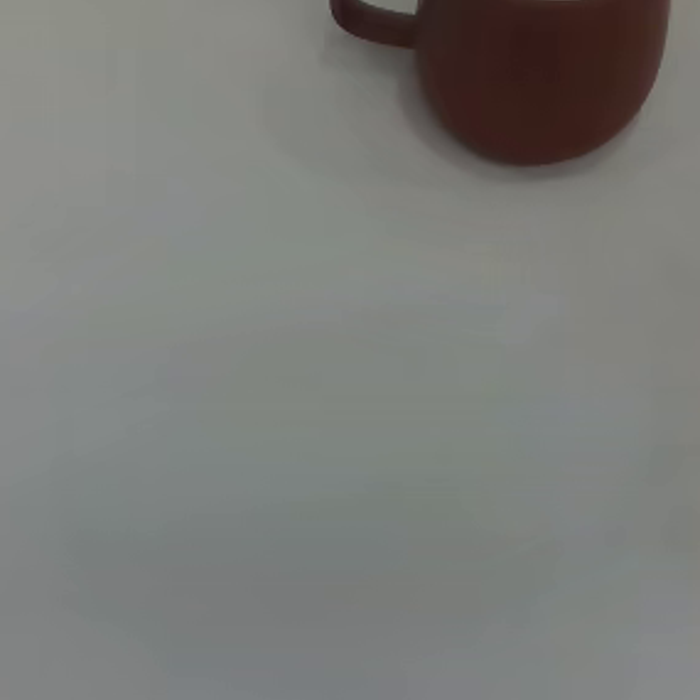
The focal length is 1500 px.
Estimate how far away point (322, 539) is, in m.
0.525
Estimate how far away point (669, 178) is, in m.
0.588
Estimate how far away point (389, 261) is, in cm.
57.6
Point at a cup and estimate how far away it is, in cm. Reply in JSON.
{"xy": [534, 30], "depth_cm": 52.7}
